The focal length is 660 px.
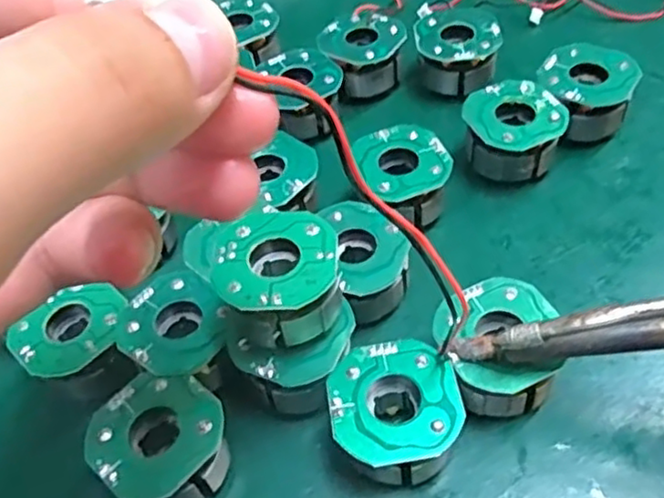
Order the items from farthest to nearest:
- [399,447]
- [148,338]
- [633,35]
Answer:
[633,35] → [148,338] → [399,447]

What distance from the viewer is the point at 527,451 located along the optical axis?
0.540 ft

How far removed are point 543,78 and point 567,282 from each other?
7.2 centimetres

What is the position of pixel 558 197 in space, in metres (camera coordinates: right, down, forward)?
(0.074, -0.017, 0.215)

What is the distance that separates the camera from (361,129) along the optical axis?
0.249 meters

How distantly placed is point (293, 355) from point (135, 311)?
0.150ft

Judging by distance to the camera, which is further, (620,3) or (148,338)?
(620,3)

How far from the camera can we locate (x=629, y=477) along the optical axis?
6.28 inches

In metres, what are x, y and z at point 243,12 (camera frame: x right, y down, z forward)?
(-0.036, -0.095, 0.265)

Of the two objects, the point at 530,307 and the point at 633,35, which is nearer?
the point at 530,307

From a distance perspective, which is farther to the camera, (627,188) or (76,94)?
(627,188)

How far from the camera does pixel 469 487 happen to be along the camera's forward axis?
6.31 inches

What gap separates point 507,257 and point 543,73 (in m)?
0.068

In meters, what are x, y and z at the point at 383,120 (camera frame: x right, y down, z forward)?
(0.019, -0.048, 0.249)

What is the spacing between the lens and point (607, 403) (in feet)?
0.556

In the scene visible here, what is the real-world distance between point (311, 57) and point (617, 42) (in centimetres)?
12.2

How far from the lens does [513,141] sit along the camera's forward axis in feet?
0.667

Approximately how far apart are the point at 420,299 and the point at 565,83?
8.9 cm

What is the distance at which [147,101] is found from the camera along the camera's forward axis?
0.227 feet

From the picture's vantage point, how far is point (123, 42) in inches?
2.69

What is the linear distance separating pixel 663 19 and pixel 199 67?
24.9 cm

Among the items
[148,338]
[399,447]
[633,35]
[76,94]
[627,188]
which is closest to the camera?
[76,94]

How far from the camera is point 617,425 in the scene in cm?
16.6
